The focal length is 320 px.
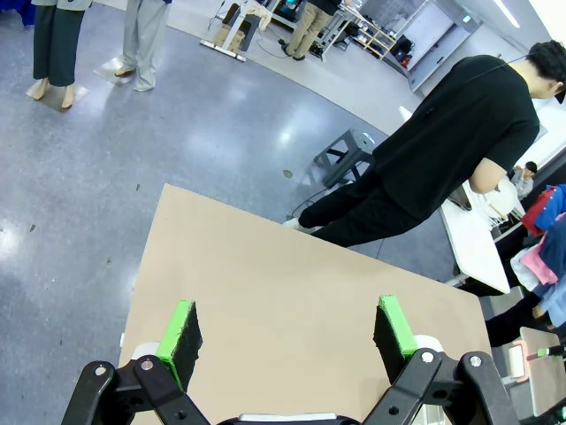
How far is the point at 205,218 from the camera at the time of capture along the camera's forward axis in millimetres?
621

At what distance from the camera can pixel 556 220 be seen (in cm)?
144.6

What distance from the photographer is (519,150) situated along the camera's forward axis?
0.712 meters

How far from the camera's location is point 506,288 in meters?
1.357

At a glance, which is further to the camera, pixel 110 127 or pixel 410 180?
pixel 110 127

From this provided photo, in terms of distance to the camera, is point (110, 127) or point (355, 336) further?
point (110, 127)

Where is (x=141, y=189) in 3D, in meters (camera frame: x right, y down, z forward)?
(-0.706, -0.139, 1.497)

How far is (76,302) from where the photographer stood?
1.056m

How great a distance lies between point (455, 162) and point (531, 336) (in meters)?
1.546

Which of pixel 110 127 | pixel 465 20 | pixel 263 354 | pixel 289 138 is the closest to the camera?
pixel 263 354

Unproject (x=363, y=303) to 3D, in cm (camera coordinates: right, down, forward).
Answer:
(19.4, 20.3, 72.7)

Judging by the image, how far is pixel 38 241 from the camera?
3.548ft

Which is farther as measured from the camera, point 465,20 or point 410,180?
point 465,20

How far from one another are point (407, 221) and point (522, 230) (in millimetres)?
2112

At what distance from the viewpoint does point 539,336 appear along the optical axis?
1.578 metres

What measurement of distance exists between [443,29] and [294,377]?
21.820 ft

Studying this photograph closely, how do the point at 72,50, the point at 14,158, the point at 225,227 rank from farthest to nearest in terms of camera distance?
the point at 72,50
the point at 14,158
the point at 225,227

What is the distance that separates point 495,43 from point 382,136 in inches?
136.01

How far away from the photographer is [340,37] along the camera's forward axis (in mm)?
4698

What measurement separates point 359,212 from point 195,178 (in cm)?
96.7

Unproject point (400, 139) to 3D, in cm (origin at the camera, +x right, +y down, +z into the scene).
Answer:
(40.4, -26.8, 102.7)

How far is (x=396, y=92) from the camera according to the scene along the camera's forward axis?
5.134 metres

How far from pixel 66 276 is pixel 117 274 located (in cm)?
22.3
